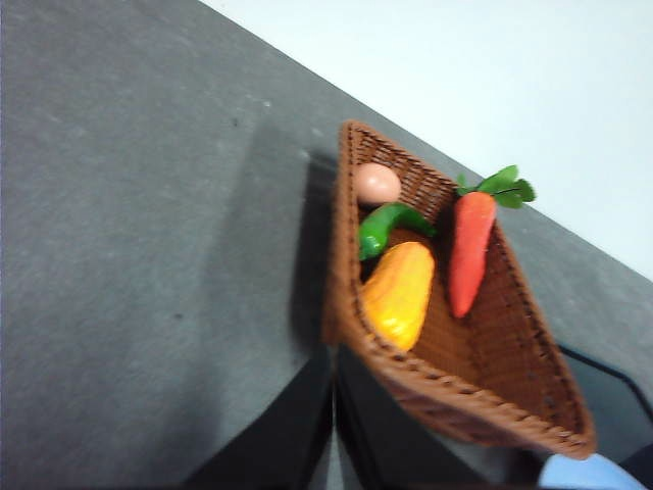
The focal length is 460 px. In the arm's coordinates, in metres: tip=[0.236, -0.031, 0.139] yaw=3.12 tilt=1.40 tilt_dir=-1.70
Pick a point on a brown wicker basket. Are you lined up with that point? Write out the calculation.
Brown wicker basket: pixel (465, 410)
Where the gripper would land, going straight down: below the image
Gap right in the image ≈ 0.118 m
Gap up in the image ≈ 0.075 m
Image right, in the arm's axes = (cos(yaw), sin(yaw)) = (cos(3.12), sin(3.12)) = (-1.000, 0.022)
Image up, in the arm's axes = (-sin(yaw), cos(yaw)) = (-0.022, -1.000)
Move = gap right × image right + gap up × image up = 0.118 × (-1.000, 0.022) + 0.075 × (-0.022, -1.000) = (-0.120, -0.072) m
Goal = tip + move = (0.236, -0.031) + (-0.120, -0.072) = (0.116, -0.103) m
Distance to move = √((-0.120)² + (-0.072)²) = 0.140 m
Lined up (within 0.02 m)? 0.140 ≥ 0.02, so no
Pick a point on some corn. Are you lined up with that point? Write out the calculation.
Corn: pixel (401, 294)
Where the gripper would land, going straight down: below the image
Gap right in the image ≈ 0.083 m
Gap up in the image ≈ 0.144 m
Image right, in the arm's axes = (cos(yaw), sin(yaw)) = (cos(3.12), sin(3.12)) = (-1.000, 0.022)
Image up, in the arm's axes = (-sin(yaw), cos(yaw)) = (-0.022, -1.000)
Move = gap right × image right + gap up × image up = 0.083 × (-1.000, 0.022) + 0.144 × (-0.022, -1.000) = (-0.086, -0.142) m
Goal = tip + move = (0.236, -0.031) + (-0.086, -0.142) = (0.150, -0.173) m
Distance to move = √((-0.086)² + (-0.142)²) = 0.166 m
Lined up (within 0.02 m)? 0.166 ≥ 0.02, so no
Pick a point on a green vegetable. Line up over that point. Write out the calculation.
Green vegetable: pixel (384, 226)
Where the gripper would land, going straight down: below the image
Gap right in the image ≈ 0.086 m
Gap up in the image ≈ 0.244 m
Image right, in the arm's axes = (cos(yaw), sin(yaw)) = (cos(3.12), sin(3.12)) = (-1.000, 0.022)
Image up, in the arm's axes = (-sin(yaw), cos(yaw)) = (-0.022, -1.000)
Move = gap right × image right + gap up × image up = 0.086 × (-1.000, 0.022) + 0.244 × (-0.022, -1.000) = (-0.091, -0.242) m
Goal = tip + move = (0.236, -0.031) + (-0.091, -0.242) = (0.145, -0.273) m
Distance to move = √((-0.091)² + (-0.242)²) = 0.259 m
Lined up before the move (within 0.02 m)? 0.259 ≥ 0.02, so no
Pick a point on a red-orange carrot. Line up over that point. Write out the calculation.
Red-orange carrot: pixel (469, 249)
Where the gripper would land, going straight down: below the image
Gap right in the image ≈ 0.180 m
Gap up in the image ≈ 0.275 m
Image right, in the arm's axes = (cos(yaw), sin(yaw)) = (cos(3.12), sin(3.12)) = (-1.000, 0.022)
Image up, in the arm's axes = (-sin(yaw), cos(yaw)) = (-0.022, -1.000)
Move = gap right × image right + gap up × image up = 0.180 × (-1.000, 0.022) + 0.275 × (-0.022, -1.000) = (-0.186, -0.271) m
Goal = tip + move = (0.236, -0.031) + (-0.186, -0.271) = (0.050, -0.302) m
Distance to move = √((-0.186)² + (-0.271)²) = 0.329 m
Lined up before the move (within 0.02 m)? 0.329 ≥ 0.02, so no
